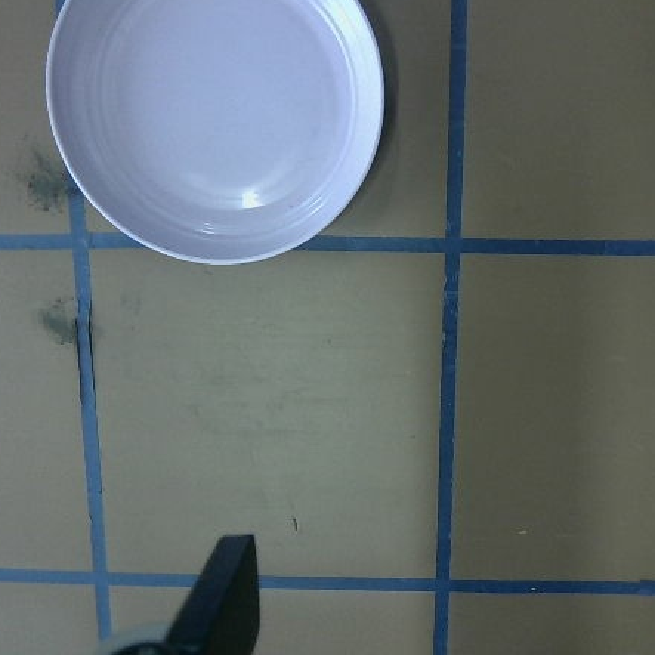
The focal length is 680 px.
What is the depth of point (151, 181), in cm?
42.6
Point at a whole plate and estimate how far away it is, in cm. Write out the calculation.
Position in the image: (215, 85)
Endpoints: (48, 104), (382, 104)
Apparent span = 382 - 48 = 334 px
True span ≈ 19.7 cm
Depth = focal length × true span / apparent span = 680 × 19.7 / 334 = 40.1 cm
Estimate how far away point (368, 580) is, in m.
0.48
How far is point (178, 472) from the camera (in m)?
0.47
